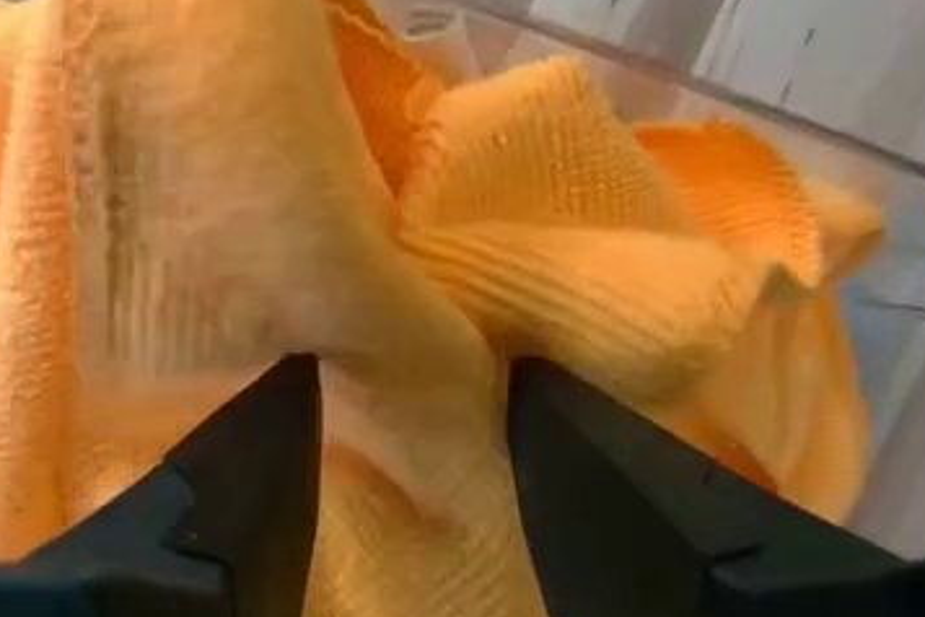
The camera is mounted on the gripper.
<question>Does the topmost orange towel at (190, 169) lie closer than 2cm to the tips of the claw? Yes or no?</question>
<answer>No.</answer>
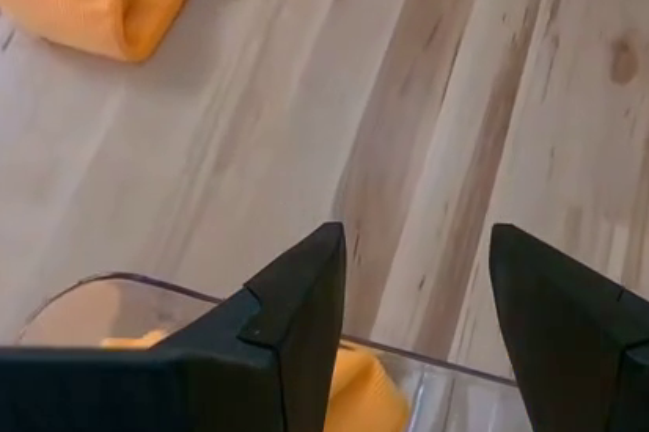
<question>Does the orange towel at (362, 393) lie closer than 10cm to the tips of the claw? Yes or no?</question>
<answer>No.</answer>
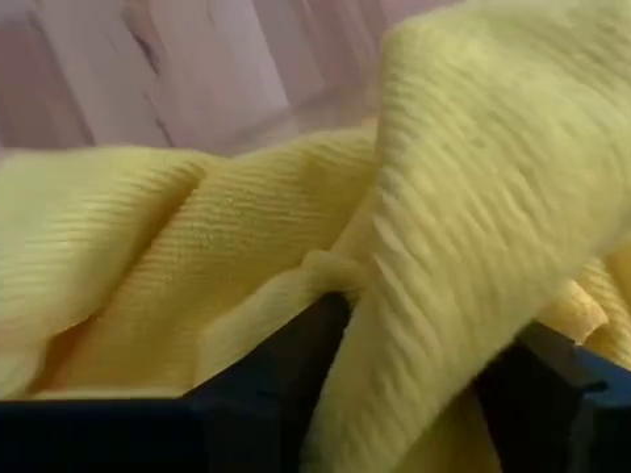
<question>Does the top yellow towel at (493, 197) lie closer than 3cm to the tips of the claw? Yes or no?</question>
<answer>No.</answer>
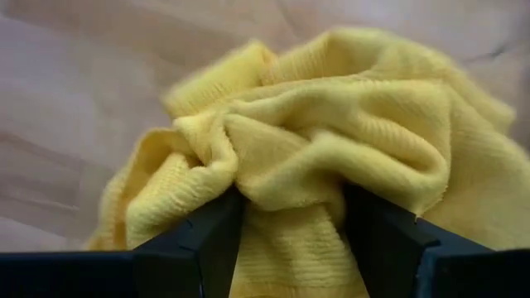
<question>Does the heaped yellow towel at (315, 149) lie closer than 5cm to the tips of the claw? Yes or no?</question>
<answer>Yes.</answer>
